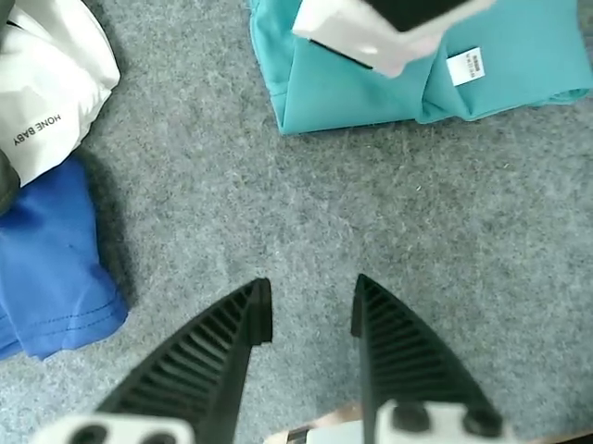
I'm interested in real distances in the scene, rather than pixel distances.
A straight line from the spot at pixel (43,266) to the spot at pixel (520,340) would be 259 millimetres long.
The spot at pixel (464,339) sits 238 millimetres from the camera.
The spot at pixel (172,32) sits 237 millimetres from the camera.
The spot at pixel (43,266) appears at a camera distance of 211 millimetres.
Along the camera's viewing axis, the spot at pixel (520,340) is 237 millimetres out.
